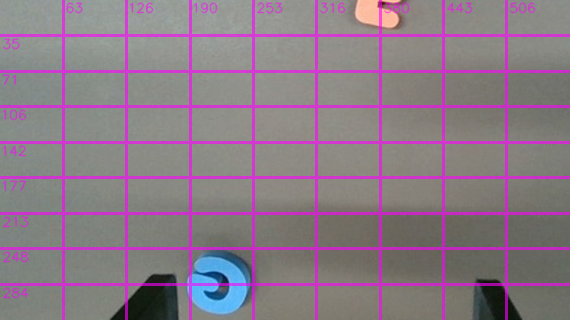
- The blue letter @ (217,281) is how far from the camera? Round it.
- 10 in
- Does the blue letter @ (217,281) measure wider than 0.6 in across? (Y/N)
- Y
